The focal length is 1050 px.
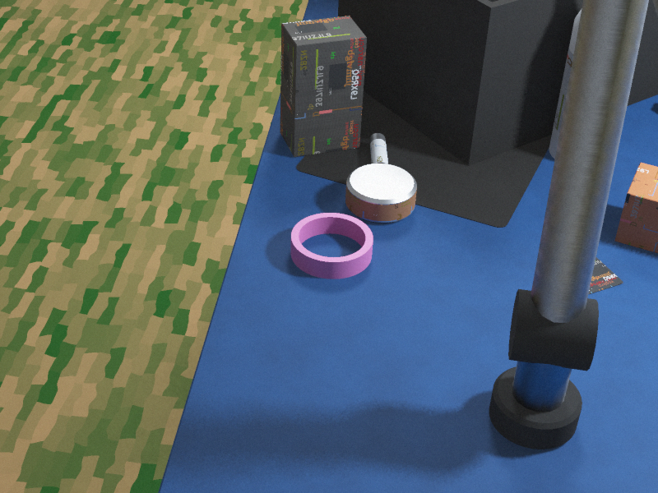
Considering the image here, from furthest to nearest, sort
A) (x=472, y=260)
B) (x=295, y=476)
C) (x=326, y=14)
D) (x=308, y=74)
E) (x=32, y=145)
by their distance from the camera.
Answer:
(x=32, y=145) → (x=326, y=14) → (x=308, y=74) → (x=472, y=260) → (x=295, y=476)

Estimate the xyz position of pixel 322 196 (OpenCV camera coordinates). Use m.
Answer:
(-0.008, -0.061, 1.288)

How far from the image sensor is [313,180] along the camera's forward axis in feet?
4.316

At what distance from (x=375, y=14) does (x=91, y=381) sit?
90.0 cm

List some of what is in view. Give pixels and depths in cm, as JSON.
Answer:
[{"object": "can", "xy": [381, 193], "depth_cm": 123.5}, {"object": "box", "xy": [322, 85], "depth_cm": 130.1}]

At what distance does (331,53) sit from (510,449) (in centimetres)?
55.0

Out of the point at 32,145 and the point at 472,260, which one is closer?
the point at 472,260

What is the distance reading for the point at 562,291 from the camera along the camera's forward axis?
890 millimetres

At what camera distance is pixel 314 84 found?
129.7 centimetres

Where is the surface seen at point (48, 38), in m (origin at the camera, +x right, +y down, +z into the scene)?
(-0.800, -0.596, 2.988)

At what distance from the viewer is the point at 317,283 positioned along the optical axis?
3.785 ft

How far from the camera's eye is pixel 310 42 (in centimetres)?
126.4

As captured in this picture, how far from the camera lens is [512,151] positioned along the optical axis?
1387 mm

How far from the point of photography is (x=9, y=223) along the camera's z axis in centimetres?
228.3

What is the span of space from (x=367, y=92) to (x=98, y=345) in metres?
0.810

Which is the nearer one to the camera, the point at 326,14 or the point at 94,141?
the point at 326,14

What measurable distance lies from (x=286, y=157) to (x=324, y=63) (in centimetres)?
13.9

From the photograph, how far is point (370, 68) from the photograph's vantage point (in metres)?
1.467
